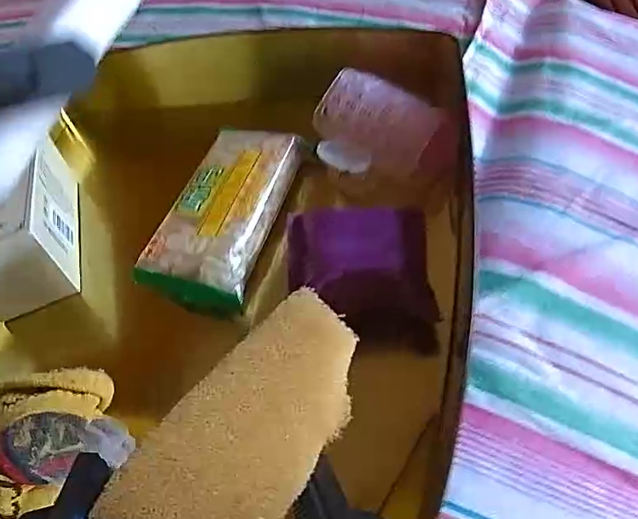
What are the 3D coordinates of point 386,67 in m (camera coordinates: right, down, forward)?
(0.041, -0.105, 0.273)

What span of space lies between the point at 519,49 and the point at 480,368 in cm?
25.1

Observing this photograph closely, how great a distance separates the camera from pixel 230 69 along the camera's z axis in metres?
0.30

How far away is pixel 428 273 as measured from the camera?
21.7 cm

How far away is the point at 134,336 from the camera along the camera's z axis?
9.20 inches

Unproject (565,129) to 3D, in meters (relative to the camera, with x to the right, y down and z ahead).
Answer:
(0.148, -0.078, 0.279)

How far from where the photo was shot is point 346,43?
272 mm

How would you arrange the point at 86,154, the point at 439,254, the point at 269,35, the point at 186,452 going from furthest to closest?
the point at 86,154
the point at 269,35
the point at 439,254
the point at 186,452

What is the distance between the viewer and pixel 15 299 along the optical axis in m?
0.24

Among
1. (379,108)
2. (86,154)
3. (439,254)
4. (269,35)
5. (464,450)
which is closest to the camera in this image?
(464,450)

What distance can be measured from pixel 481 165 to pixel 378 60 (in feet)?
0.26

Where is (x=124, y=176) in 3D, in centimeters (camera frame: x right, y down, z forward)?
(-11.5, -5.2, 30.0)

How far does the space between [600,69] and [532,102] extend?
75 millimetres

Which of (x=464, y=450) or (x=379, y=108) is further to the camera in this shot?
(x=379, y=108)

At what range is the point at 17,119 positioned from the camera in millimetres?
116

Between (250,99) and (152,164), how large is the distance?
0.07 metres

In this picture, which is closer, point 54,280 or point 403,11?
point 54,280

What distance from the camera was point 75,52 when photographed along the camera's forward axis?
0.402 ft

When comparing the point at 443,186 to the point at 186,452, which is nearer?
the point at 186,452

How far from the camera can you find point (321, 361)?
110 millimetres

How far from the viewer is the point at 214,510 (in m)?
0.09

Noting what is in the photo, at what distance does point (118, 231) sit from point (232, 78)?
11.7cm

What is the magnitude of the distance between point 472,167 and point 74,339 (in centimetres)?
19.9
